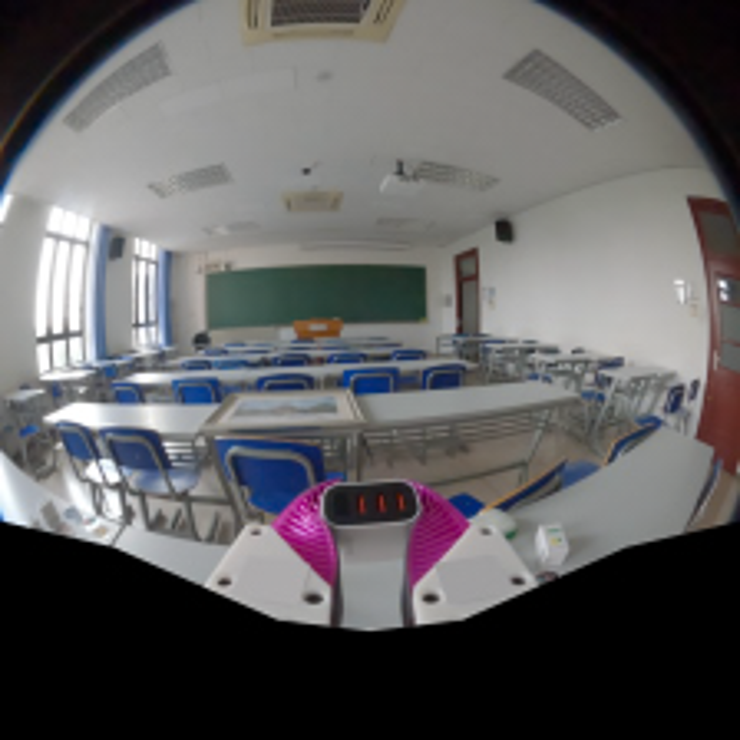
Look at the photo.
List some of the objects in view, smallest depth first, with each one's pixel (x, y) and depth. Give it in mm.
white small box: [553, 546]; 325 mm
blue chair: [543, 483]; 571 mm
blue chair: [140, 457]; 845 mm
blue chair: [269, 474]; 853 mm
blue chair: [275, 381]; 1693 mm
blue chair: [203, 388]; 1739 mm
blue chair: [378, 378]; 1912 mm
blue chair: [450, 374]; 2027 mm
black wall speaker: [503, 229]; 4493 mm
wooden podium: [315, 328]; 5667 mm
brown door: [467, 265]; 6263 mm
green chalkboard: [348, 292]; 6860 mm

